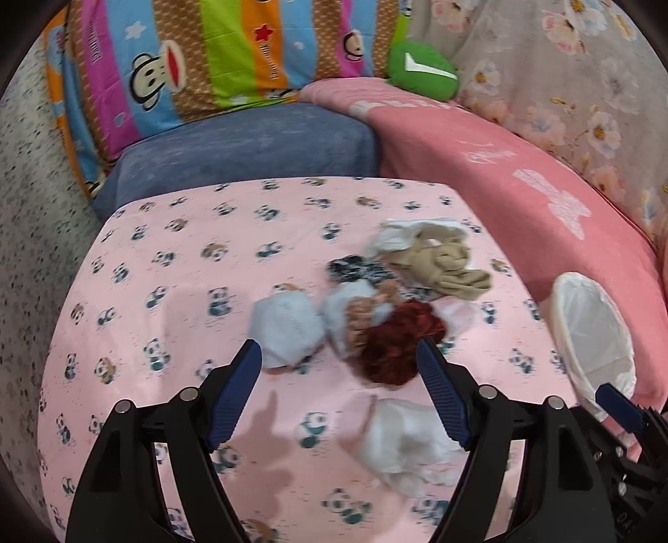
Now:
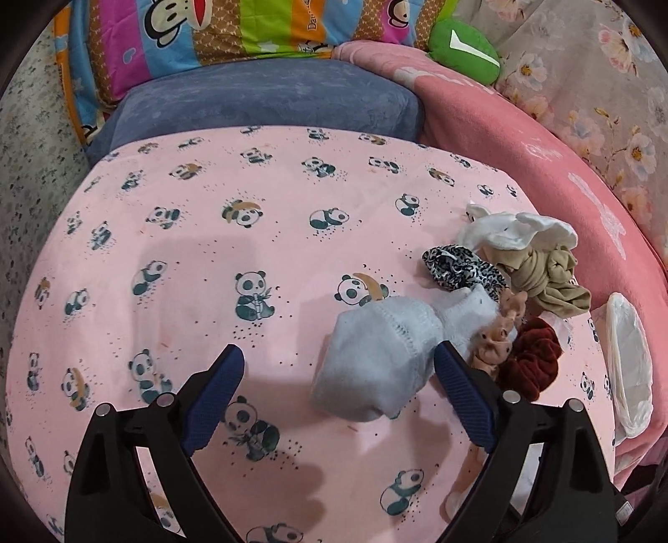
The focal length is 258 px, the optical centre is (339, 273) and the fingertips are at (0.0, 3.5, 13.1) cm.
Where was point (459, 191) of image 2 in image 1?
[383, 211]
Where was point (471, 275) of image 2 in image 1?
[360, 274]
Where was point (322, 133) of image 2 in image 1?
[274, 183]
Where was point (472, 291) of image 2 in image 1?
[348, 284]
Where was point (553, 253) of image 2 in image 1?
[440, 247]
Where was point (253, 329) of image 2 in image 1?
[218, 321]
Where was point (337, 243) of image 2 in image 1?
[273, 265]
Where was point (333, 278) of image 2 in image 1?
[268, 287]
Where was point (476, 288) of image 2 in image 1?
[355, 281]
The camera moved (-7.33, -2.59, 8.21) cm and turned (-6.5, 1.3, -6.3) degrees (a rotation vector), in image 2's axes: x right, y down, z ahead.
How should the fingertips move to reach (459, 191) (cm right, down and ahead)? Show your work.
Match in image 1: (383, 211)
Lens distortion: too large to triangulate
Estimated depth ≈ 26.5 cm
Right of the camera ≈ 14.0 cm
Down from the camera ≈ -9.6 cm
From the fingertips = (right, down, depth) - fingertips = (14.0, -9.6, 26.5) - (0.0, 3.5, 13.1) = (14.0, -13.1, 13.4) cm
Between the fingers? no
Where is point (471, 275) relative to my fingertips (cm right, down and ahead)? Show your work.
Match in image 1: (360, 274)
Lens distortion: too large to triangulate
Estimated depth ≈ 15.9 cm
Right of the camera ≈ 8.9 cm
Down from the camera ≈ 0.1 cm
From the fingertips = (right, down, depth) - fingertips = (8.9, 0.1, 15.9) - (0.0, 3.5, 13.1) = (8.9, -3.4, 2.8) cm
Between the fingers? no
